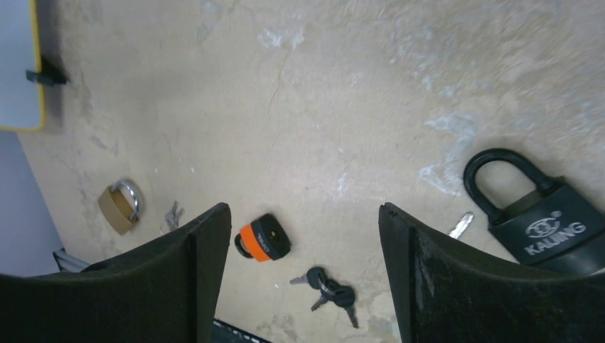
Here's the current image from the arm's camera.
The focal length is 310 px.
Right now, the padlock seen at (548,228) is 145mm from the gripper tips.
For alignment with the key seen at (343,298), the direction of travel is right.
